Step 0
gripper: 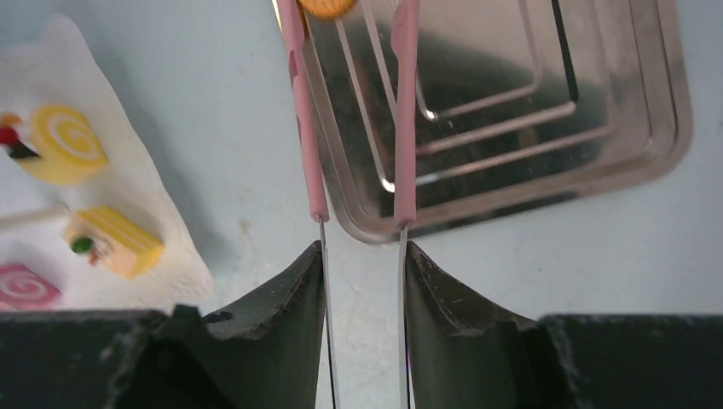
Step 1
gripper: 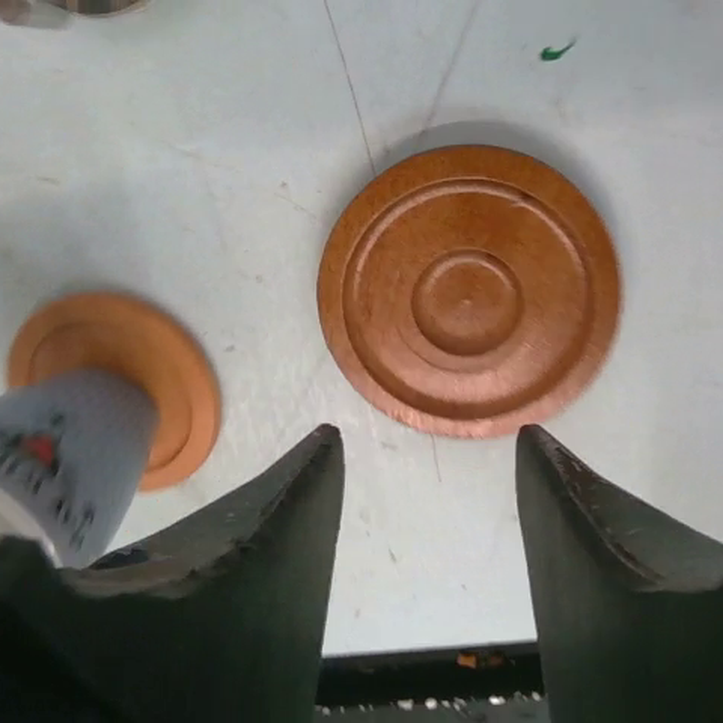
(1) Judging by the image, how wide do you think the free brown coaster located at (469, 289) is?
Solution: 4.3 in
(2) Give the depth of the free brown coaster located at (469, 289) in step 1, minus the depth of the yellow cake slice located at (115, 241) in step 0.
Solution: -2.1 in
